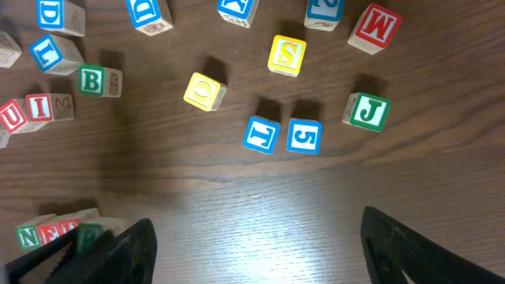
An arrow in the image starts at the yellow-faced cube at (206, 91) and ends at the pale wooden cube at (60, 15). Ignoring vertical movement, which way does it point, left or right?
Left.
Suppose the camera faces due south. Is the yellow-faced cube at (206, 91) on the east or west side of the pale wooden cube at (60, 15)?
West.
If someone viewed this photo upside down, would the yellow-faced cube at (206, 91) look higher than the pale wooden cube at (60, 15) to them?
Yes.
